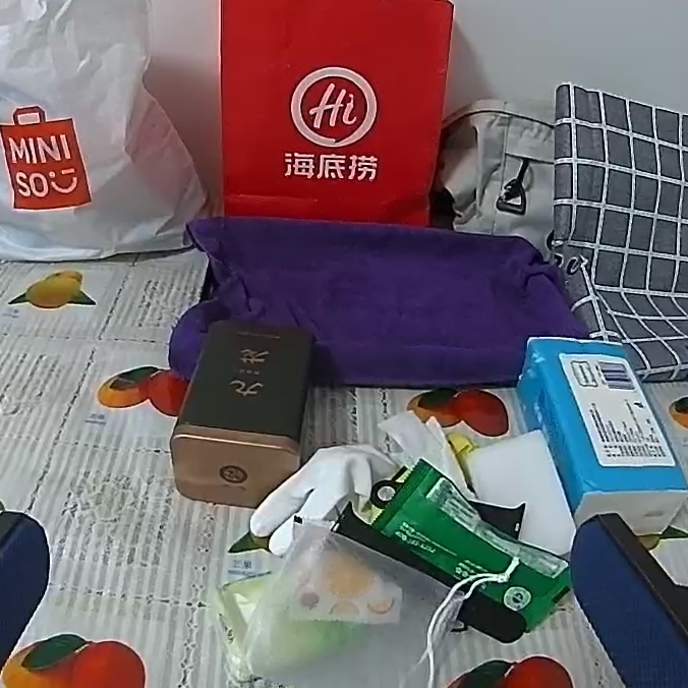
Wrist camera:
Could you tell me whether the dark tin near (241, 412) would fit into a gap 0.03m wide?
no

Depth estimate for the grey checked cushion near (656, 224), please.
60.4cm

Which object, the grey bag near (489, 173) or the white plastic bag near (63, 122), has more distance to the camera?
the grey bag

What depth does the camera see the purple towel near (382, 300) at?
59.7cm

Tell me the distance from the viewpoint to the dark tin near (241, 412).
38.6cm

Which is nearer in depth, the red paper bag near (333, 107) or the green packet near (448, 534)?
the green packet

